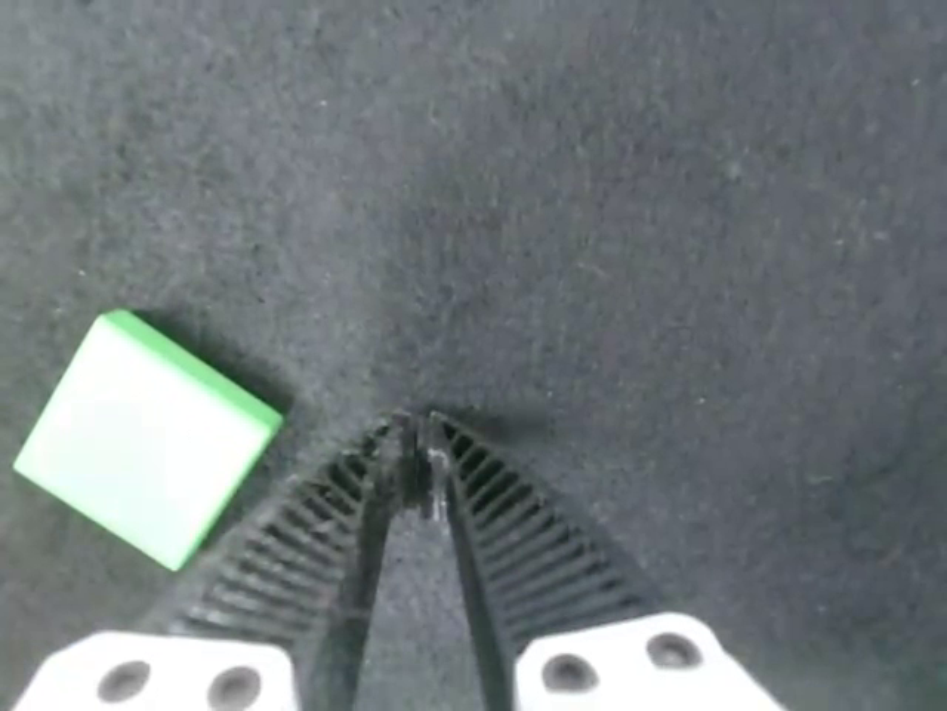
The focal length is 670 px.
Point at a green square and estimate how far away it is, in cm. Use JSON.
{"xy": [148, 439], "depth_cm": 11.9}
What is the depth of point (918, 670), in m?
0.126
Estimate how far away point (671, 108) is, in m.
0.110
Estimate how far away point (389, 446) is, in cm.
10.9
